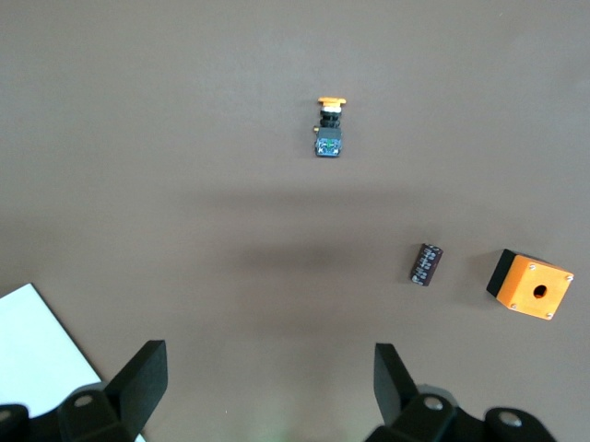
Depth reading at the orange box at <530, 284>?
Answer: About 52.4 cm from the camera.
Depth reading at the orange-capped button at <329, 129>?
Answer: About 49.6 cm from the camera.
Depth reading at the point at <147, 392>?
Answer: About 13.1 cm from the camera.
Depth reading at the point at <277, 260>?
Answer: About 57.2 cm from the camera.
